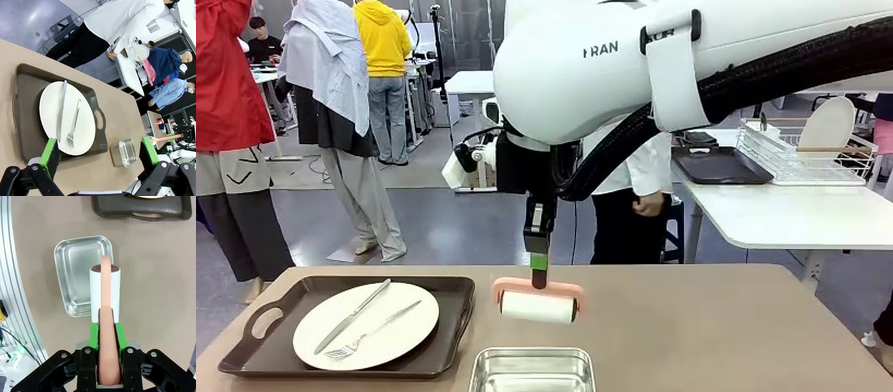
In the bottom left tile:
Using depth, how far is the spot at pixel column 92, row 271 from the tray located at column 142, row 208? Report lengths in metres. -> 0.276 metres
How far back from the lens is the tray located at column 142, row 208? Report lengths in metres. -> 0.335 metres
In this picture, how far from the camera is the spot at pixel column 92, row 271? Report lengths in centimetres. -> 18.7 centimetres
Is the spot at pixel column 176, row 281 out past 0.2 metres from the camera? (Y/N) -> Y
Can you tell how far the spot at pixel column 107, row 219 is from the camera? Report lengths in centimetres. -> 34.4 centimetres
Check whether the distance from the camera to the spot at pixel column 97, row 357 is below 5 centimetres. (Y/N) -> N
